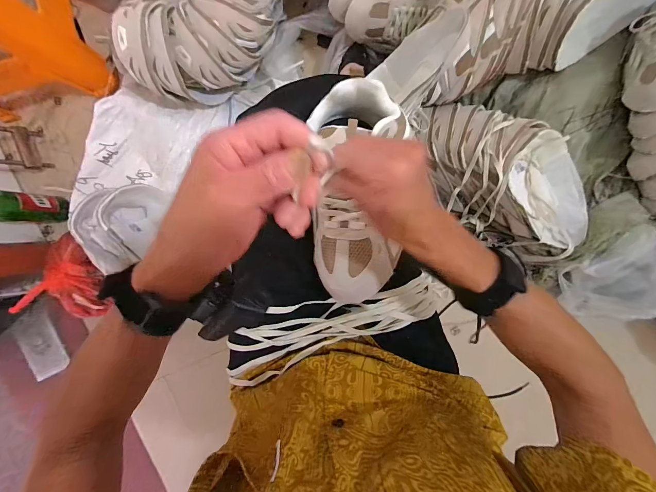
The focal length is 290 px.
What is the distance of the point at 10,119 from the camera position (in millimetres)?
789

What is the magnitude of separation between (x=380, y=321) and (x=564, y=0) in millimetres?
594

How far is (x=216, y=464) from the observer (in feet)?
0.79

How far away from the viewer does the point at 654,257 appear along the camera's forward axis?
1.692ft

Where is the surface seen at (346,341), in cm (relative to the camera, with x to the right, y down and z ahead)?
(2.4, 12.2, 37.6)

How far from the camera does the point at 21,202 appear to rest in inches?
26.56

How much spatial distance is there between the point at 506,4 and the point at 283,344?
0.64 metres

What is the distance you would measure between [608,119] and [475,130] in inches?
10.40

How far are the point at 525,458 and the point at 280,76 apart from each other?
0.76 metres

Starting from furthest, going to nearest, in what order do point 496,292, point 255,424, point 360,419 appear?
point 255,424 → point 360,419 → point 496,292

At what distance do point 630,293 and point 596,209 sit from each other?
0.535 ft

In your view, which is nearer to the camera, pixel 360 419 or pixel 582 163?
pixel 360 419

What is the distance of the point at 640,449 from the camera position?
0.22m

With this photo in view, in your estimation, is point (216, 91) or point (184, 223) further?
point (216, 91)

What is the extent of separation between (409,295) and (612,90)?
0.59 meters

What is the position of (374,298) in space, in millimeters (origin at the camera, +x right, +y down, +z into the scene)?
(58, 65, 366)

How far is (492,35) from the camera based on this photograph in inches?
19.54

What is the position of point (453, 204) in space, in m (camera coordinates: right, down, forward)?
(0.274, -0.090, 0.641)

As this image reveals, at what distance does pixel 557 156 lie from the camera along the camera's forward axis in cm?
57.7

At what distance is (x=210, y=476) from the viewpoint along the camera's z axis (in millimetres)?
237

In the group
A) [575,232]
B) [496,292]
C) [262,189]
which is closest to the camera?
[262,189]

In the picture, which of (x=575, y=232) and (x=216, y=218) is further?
(x=575, y=232)

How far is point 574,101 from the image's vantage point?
56.5 centimetres
